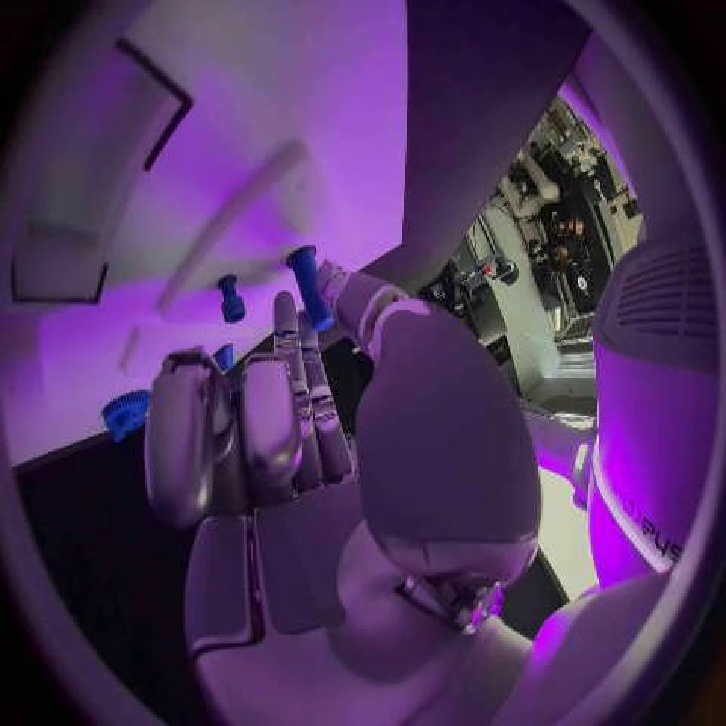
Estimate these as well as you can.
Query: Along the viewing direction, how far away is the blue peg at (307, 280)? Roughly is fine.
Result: 12 cm
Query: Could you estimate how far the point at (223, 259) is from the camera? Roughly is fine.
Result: 9 cm
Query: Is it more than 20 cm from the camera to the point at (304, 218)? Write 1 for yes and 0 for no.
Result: 0
